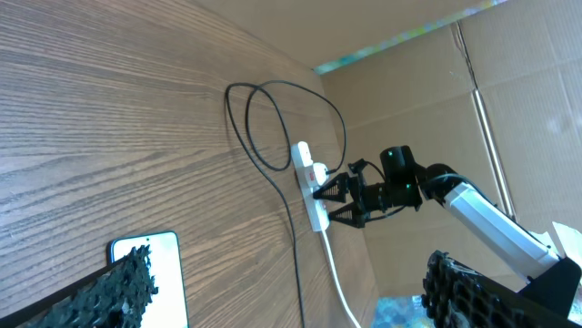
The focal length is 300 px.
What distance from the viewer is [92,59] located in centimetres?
30.4

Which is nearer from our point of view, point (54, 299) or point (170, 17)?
point (54, 299)

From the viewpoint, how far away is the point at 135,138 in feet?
1.065

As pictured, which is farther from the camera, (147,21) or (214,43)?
(214,43)

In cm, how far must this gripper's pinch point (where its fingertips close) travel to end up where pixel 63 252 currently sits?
23.7

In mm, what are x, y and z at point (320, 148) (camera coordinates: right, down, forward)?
(84, -49, 860)

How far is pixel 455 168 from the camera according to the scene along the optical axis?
0.906 meters

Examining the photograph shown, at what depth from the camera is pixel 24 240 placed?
219mm

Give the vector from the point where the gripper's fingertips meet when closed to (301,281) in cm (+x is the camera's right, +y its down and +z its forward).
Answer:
(2.0, 19.1, 47.3)

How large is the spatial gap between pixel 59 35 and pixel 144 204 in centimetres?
18.1

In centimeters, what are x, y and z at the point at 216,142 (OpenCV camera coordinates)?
(-11.4, -3.4, 45.1)

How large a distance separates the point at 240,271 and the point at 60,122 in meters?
0.283

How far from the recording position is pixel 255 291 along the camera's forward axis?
444 millimetres

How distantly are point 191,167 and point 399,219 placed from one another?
0.791m

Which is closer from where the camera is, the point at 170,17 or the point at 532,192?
the point at 170,17

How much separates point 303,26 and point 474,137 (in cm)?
60.3

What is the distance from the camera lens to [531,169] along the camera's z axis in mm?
830

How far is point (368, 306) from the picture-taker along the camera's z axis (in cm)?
88.2

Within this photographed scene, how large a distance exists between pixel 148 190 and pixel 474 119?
2.975 ft

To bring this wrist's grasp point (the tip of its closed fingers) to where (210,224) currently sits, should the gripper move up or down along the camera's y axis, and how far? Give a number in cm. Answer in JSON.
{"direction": "down", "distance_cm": 4.6}

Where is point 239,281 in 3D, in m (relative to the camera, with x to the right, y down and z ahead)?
(-0.074, 0.164, 0.417)

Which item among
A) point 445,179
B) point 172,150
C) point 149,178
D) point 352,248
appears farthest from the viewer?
point 352,248

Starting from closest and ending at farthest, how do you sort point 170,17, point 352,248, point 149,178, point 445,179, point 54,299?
point 54,299 < point 149,178 < point 170,17 < point 445,179 < point 352,248

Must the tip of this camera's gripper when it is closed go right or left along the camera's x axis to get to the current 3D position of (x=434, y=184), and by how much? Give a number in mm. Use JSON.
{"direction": "right", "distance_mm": 276}

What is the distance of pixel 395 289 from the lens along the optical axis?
1.015 metres

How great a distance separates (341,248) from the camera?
80.7 cm

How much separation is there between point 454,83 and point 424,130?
0.162m
